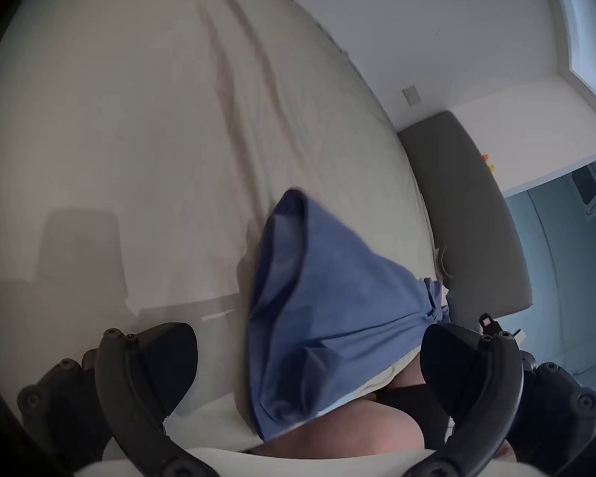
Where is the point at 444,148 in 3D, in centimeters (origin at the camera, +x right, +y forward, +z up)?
(99.2, 108.7, 60.3)

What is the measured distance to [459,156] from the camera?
39.33 inches

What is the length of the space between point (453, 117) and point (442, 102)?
0.15 meters

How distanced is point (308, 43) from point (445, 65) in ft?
4.19

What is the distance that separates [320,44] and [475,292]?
1.25 metres

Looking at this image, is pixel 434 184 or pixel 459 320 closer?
pixel 459 320

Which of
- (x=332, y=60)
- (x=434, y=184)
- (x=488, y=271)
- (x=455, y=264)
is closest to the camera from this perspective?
(x=332, y=60)

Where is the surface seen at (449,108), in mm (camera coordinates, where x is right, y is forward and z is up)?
(1178, 1112, 1009)

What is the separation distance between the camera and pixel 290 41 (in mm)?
266

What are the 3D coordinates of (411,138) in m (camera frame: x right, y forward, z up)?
(0.864, 1.300, 0.760)

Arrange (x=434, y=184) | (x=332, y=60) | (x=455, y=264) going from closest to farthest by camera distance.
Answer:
1. (x=332, y=60)
2. (x=455, y=264)
3. (x=434, y=184)

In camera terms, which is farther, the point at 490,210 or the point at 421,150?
the point at 421,150

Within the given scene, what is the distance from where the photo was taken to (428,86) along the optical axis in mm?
1005

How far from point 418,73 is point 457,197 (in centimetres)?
88.8

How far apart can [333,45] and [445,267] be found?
4.017 ft

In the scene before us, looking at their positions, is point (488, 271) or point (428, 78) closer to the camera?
point (488, 271)

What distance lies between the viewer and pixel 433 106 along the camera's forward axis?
1142 millimetres

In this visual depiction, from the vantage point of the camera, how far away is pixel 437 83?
37.78 inches

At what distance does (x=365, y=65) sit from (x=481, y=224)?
1205 millimetres

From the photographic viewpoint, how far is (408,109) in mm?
1224

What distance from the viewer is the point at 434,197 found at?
1.08m

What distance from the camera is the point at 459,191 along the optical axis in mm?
967

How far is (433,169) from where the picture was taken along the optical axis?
3.700ft
